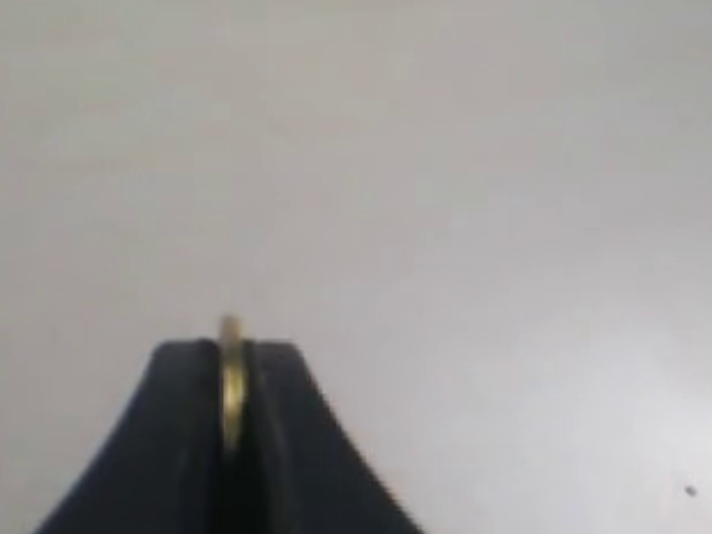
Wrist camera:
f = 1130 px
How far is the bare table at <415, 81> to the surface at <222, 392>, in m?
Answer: 0.56 m.
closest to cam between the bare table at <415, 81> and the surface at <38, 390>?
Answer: The surface at <38, 390>.
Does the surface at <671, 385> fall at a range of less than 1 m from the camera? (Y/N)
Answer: Y.
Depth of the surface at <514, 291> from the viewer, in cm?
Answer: 58 cm.
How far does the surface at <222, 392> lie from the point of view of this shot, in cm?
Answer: 10 cm.
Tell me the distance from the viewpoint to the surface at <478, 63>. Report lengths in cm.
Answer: 69 cm.
